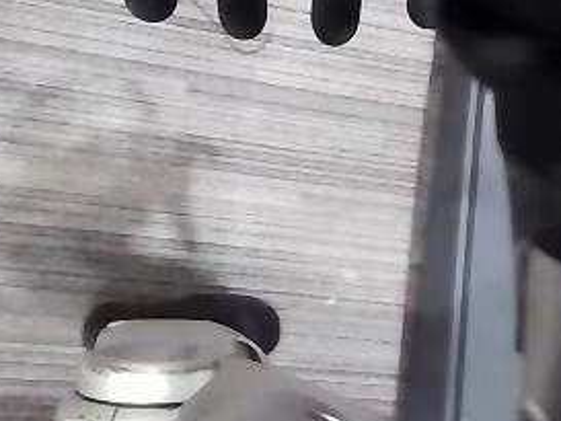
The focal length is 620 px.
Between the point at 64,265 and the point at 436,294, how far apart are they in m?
0.35

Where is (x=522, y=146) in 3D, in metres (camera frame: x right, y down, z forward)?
(0.030, -0.008, 0.074)

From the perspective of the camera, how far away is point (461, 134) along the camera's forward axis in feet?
1.78

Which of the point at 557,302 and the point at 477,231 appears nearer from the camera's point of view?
the point at 557,302

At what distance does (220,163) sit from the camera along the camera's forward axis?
0.63 m

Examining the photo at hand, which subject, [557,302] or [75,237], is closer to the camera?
[557,302]

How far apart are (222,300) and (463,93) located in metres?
0.30

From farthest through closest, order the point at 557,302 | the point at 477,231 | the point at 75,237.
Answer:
the point at 75,237 → the point at 477,231 → the point at 557,302

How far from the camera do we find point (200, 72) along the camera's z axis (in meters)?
0.63

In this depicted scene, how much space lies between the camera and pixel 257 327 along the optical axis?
60.3cm

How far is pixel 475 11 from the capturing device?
7.0 centimetres

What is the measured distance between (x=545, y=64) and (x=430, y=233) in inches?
22.75

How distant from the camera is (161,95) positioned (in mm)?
618

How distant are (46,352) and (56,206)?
0.13 meters

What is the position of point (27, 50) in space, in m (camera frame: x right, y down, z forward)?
(-0.238, -0.153, 0.598)

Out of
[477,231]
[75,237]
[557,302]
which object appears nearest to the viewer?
[557,302]

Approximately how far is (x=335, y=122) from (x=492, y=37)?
58.6 cm

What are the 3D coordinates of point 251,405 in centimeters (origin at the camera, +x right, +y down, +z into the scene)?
(-1.0, 7.0, 22.9)

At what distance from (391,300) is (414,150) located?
0.16m

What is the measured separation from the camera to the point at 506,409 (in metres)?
0.53

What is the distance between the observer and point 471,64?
0.07m

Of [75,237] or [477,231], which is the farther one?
[75,237]

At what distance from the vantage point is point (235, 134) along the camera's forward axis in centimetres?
63.0
